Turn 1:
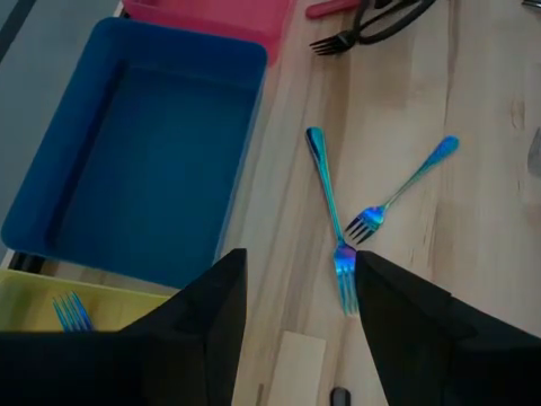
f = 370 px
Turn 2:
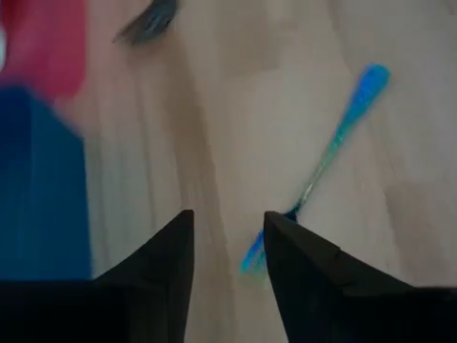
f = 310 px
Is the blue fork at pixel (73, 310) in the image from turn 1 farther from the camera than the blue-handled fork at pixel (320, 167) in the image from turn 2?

yes

